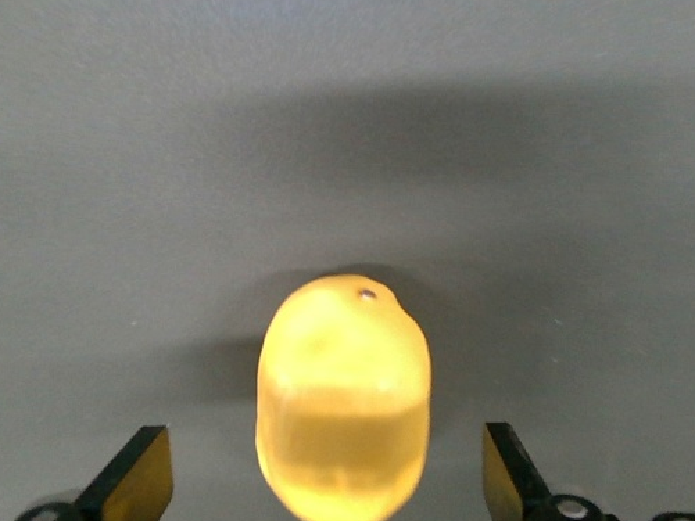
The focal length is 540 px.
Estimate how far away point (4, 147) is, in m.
0.166
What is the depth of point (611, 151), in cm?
17.4
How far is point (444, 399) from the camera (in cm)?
21.2
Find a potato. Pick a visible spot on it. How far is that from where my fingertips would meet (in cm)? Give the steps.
Where the fingertips would meet: pixel (328, 459), depth: about 16.4 cm
Potato: pixel (344, 376), depth: about 15.6 cm
Ahead = object depth - fingertip depth = 15.6 - 16.4 = -0.8 cm
Right of the fingertips: about 0.5 cm
Down from the fingertips: about -2.7 cm
Total distance = sqrt(ahead^2 + right^2 + down^2) = sqrt((-0.8)^2 + 0.5^2 + (-2.7)^2) = 2.9 cm
